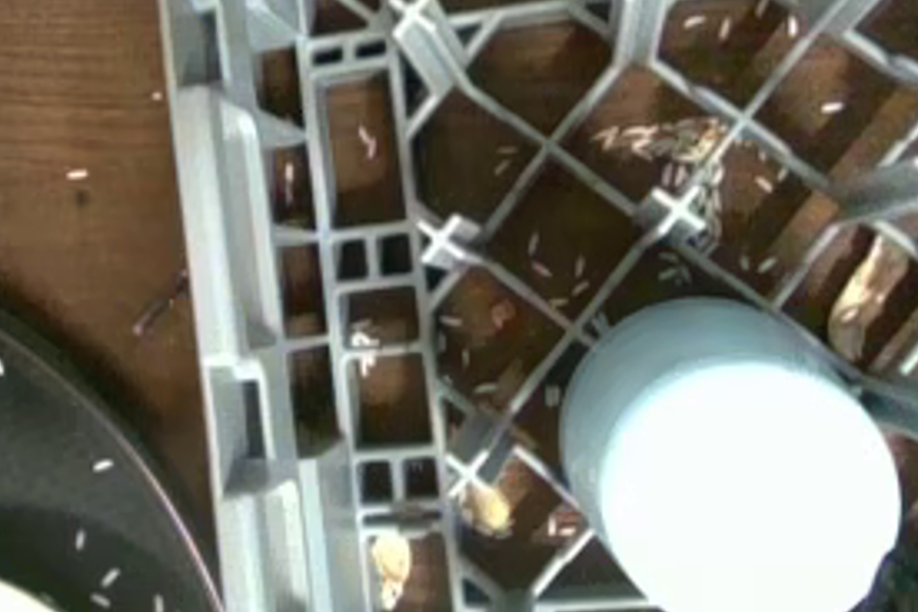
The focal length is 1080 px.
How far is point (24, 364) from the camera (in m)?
0.365
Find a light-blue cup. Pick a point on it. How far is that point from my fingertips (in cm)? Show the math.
Where the fingertips would meet: pixel (317, 601), depth ~ 9.5 cm
Light-blue cup: pixel (733, 477), depth ~ 21.2 cm
Forward = object depth - fingertip depth = 21.2 - 9.5 = 11.7 cm
Right of the fingertips ~ 8.2 cm
Down from the fingertips ~ 1.9 cm
Distance = sqrt(forward**2 + right**2 + down**2) = sqrt(11.7**2 + 8.2**2 + 1.9**2) = 14.4 cm
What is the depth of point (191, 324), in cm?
35.8
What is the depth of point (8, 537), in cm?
36.3
